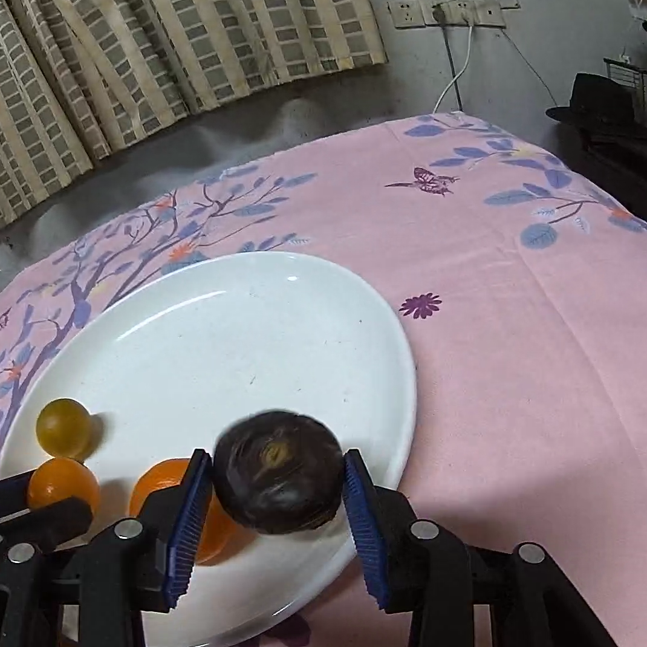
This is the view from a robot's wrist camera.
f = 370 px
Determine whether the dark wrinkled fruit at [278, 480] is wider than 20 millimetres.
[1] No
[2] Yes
2
